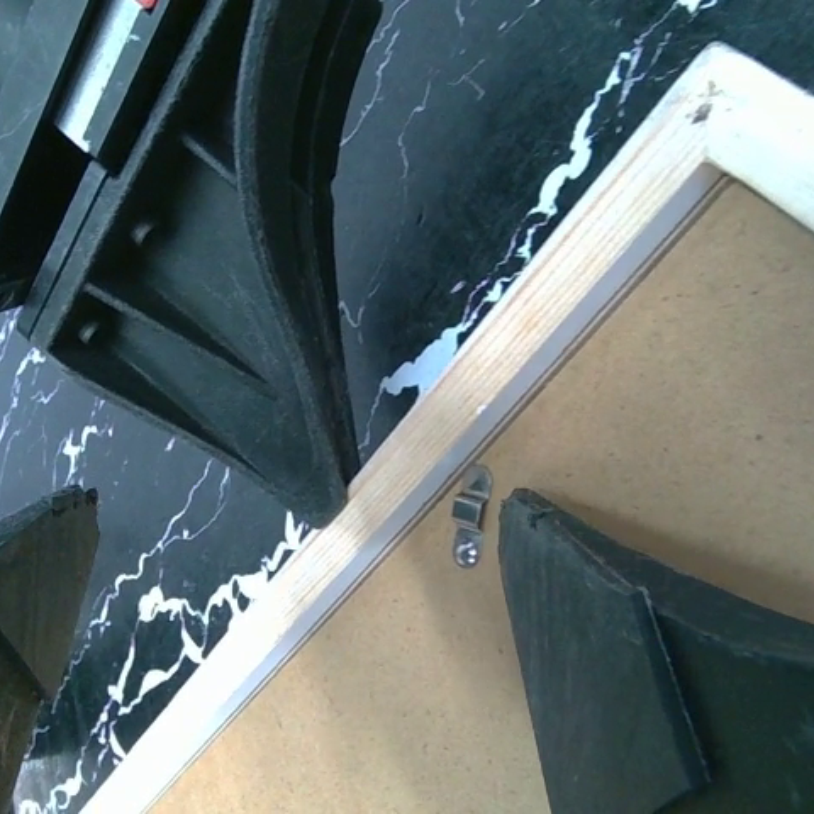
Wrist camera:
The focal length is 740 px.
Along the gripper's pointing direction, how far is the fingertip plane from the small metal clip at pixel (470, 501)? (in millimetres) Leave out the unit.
6
